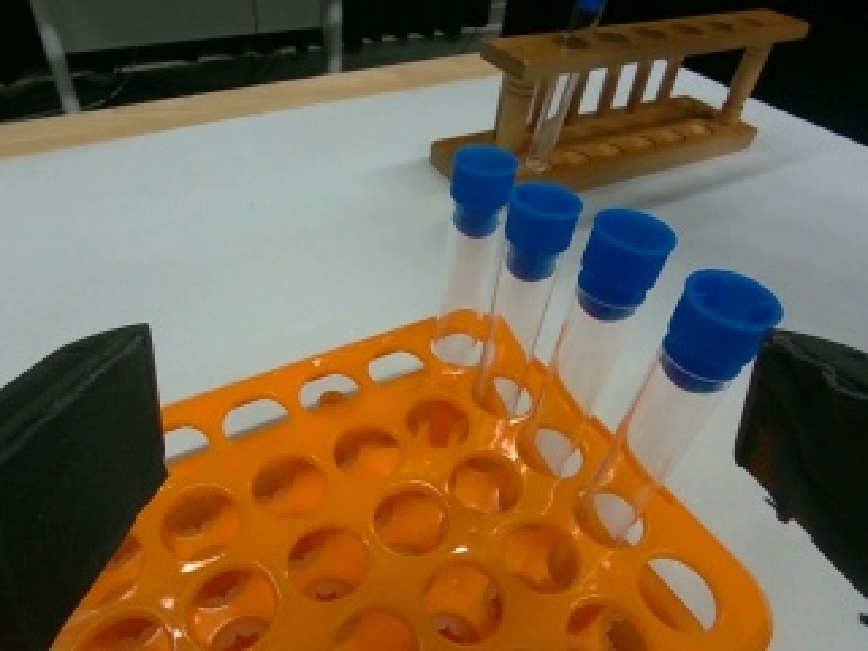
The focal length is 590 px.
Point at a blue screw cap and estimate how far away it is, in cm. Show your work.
Location: (546, 207)
Edge pixels: (519, 278), (552, 186)
Size in the image = sqrt((552 - 519)^2 + (278 - 186)^2) = 98 px
Real size: about 2.2 cm
Depth = focal length * real size / size in the image = 590 * 2.2 / 98 = 13.2 cm
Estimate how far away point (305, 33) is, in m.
2.181
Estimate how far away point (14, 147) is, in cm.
39.8
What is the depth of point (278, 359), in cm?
24.7
